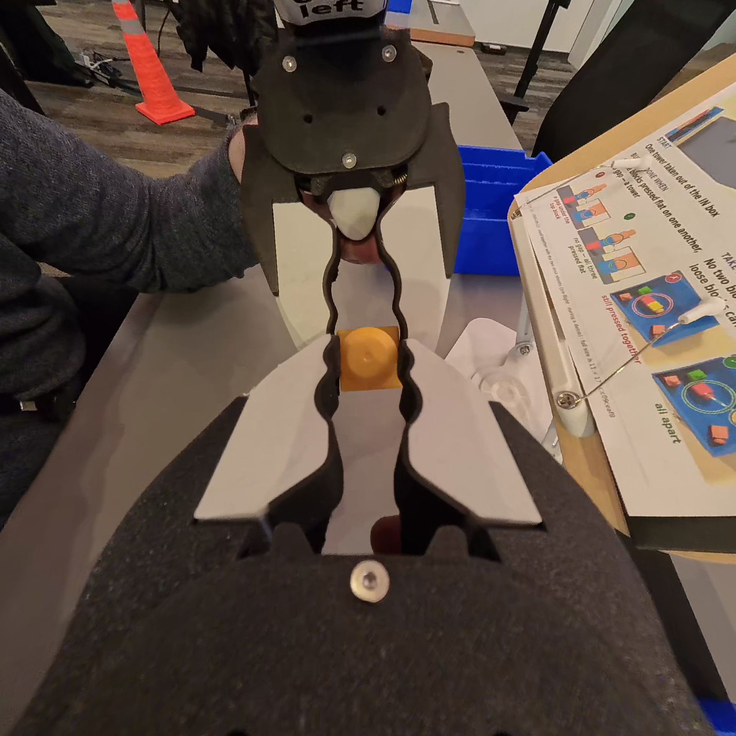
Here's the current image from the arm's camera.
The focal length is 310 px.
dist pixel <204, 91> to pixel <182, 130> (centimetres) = 70.6
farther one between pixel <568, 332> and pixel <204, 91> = pixel <204, 91>
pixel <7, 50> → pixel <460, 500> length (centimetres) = 405.2
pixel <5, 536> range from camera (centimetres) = 26.5
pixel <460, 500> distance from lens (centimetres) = 6.5
